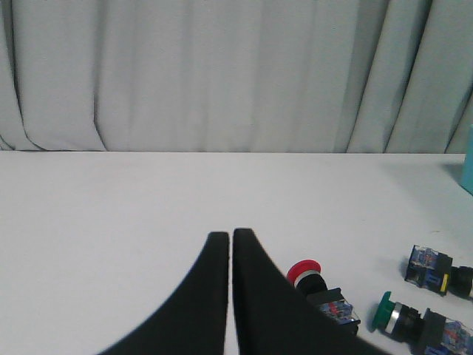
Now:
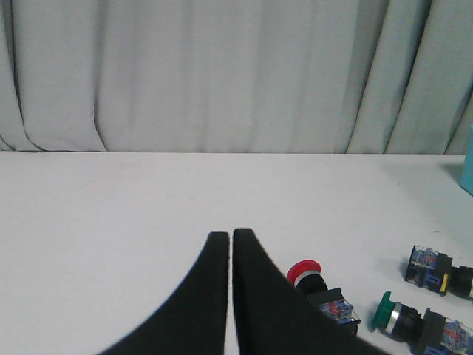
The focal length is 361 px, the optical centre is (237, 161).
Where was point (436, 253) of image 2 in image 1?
[436, 253]
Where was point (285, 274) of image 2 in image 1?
[285, 274]
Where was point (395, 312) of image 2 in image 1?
[394, 312]
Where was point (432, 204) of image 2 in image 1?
[432, 204]
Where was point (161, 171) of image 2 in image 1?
[161, 171]
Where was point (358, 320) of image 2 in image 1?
[358, 320]
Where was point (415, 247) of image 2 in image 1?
[415, 247]
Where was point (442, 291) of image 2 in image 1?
[442, 291]
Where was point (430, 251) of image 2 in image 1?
[430, 250]
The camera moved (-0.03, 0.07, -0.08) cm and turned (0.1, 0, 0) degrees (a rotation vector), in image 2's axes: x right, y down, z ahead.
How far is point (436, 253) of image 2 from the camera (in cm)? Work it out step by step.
In image 1: (436, 253)
Lens distortion: small
Without the rotation = (436, 253) rotated by (-0.1, 0, 0) degrees = (436, 254)
Shift in y = 254 - 253 = 1 px, too small to triangulate
Estimated depth ≈ 40.0 cm
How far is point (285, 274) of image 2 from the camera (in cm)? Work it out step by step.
In image 1: (285, 274)
Lens distortion: small
Without the rotation = (285, 274) rotated by (-0.1, 0, 0) degrees = (285, 275)
Shift in y = 275 - 274 = 1 px, too small to triangulate
Estimated depth ≈ 40.6 cm
